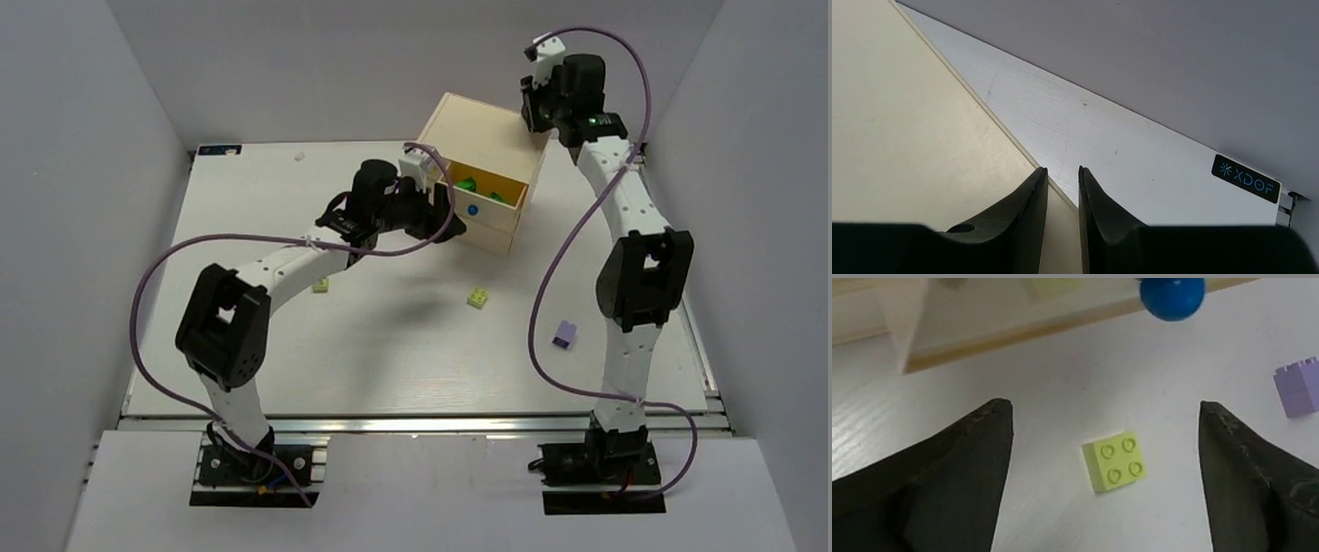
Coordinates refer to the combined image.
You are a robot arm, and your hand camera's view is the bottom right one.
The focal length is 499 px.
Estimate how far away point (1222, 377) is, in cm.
40.0
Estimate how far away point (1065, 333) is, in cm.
34.7
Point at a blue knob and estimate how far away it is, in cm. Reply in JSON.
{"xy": [1173, 290], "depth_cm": 13.5}
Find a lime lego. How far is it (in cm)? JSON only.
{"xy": [1120, 460], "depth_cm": 32.1}
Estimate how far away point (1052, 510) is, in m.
0.312
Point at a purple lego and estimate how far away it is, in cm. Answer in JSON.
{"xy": [1306, 388], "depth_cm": 39.9}
